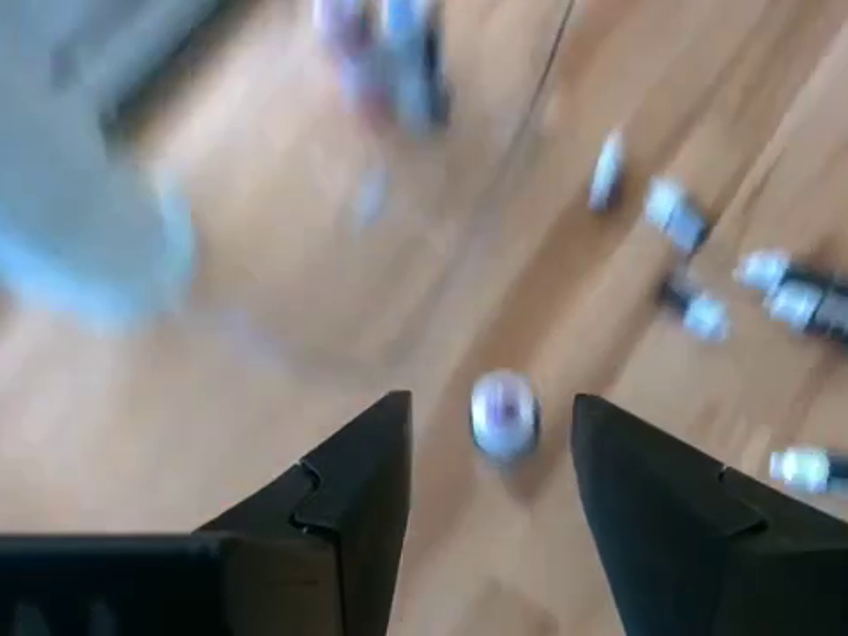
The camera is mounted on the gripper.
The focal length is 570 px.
From the hand's current position, the bottle cap at (504, 416) is to the right.
